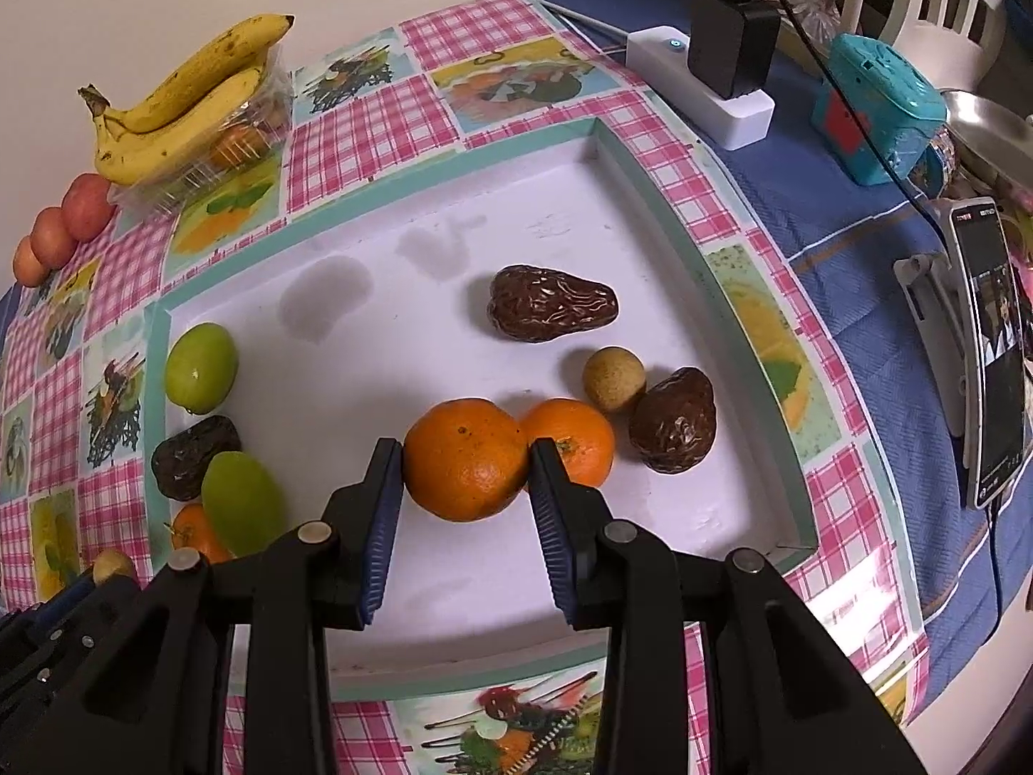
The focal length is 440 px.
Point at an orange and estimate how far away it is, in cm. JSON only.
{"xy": [464, 454], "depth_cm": 10.5}
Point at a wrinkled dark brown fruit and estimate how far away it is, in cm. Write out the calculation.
Pixel: (536, 303)
Endpoints: (490, 298), (616, 317)
Span in the image = √((616 − 490)² + (317 − 298)²) = 127 px
Real span ≈ 5.4 cm
Distance from the camera = focal length × real span / span in the image = 440 × 5.4 / 127 = 18.7 cm
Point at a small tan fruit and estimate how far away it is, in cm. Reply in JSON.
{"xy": [611, 375], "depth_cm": 15.8}
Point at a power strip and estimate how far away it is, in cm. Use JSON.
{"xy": [655, 53], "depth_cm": 23.2}
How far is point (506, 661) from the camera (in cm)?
13.7
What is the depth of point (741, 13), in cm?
14.6
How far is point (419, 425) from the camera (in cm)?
11.5
